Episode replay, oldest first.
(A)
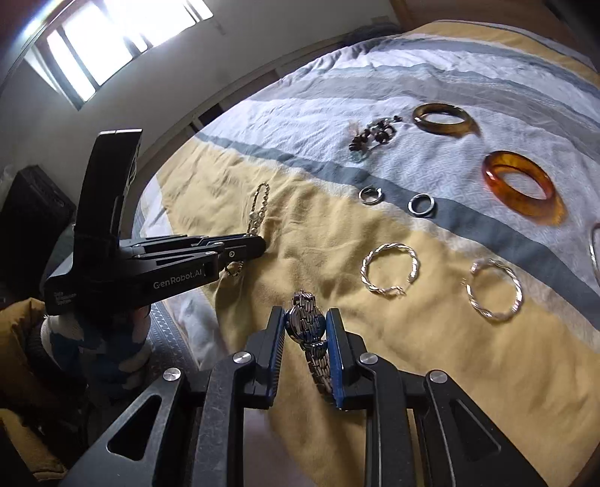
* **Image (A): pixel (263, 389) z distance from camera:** 6.3cm
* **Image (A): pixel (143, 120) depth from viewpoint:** 88.0cm
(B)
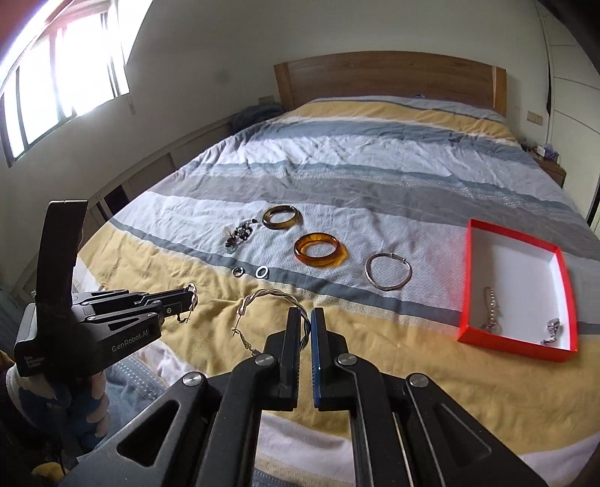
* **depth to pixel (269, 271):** 36.0cm
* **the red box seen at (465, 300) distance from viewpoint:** 23.7cm
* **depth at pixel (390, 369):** 22.0cm
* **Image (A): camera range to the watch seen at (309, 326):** 10.5cm
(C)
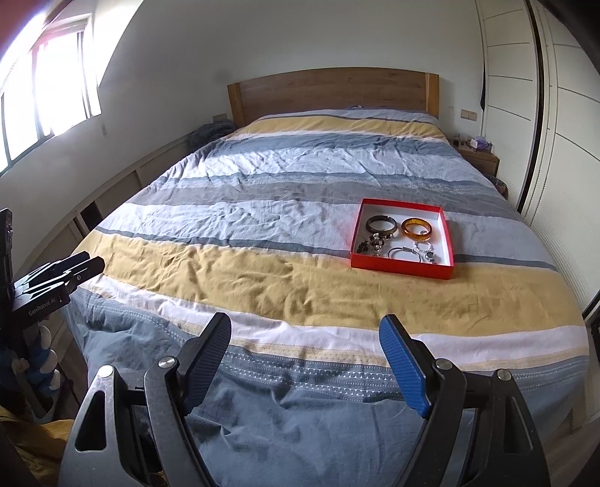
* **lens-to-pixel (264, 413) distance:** 24.9cm
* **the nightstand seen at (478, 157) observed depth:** 131.5cm
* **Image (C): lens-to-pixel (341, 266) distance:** 44.5cm
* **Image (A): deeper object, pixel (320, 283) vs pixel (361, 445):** pixel (320, 283)
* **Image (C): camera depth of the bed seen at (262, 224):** 58.2cm
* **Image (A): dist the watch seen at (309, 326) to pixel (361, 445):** 7.2cm
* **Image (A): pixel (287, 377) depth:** 12.5cm
